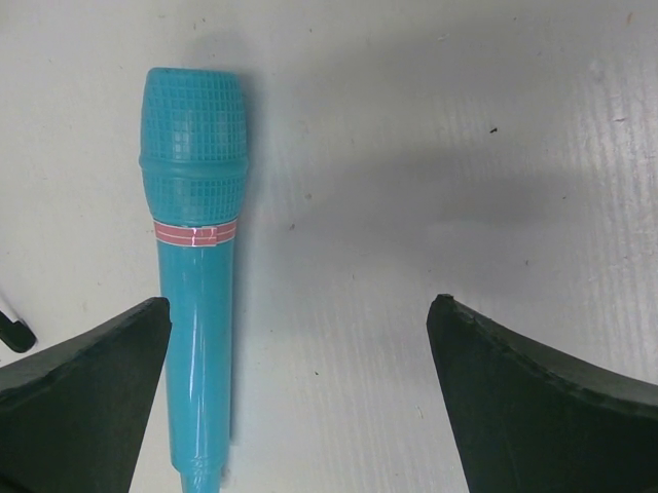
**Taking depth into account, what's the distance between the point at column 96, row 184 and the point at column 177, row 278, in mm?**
98

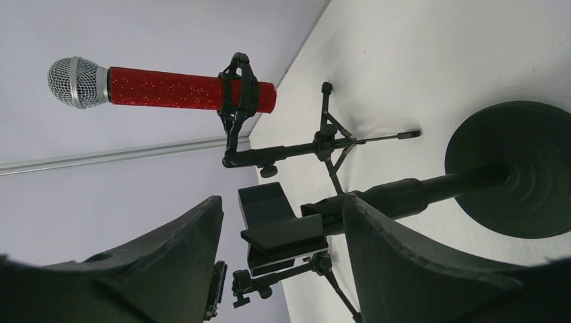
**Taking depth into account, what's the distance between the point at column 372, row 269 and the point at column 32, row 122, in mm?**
796

